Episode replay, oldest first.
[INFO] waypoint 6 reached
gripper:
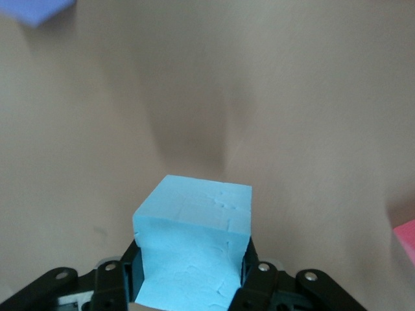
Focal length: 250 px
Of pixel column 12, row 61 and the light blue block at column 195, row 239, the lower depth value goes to the light blue block at column 195, row 239.
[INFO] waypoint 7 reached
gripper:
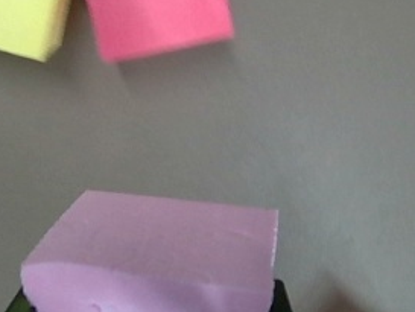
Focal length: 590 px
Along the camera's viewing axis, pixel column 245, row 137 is thirty-five centimetres out.
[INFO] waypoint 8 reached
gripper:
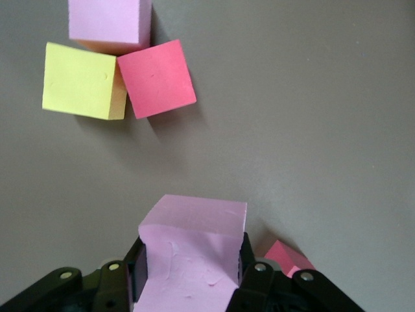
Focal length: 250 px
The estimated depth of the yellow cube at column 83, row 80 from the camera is twenty-three centimetres.
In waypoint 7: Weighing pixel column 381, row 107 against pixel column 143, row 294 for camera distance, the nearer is pixel column 143, row 294.
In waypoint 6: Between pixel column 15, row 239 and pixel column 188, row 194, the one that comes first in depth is pixel column 188, row 194.
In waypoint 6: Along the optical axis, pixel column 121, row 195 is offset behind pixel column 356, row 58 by seven centimetres.
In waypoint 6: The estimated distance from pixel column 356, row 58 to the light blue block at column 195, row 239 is twenty-two centimetres.
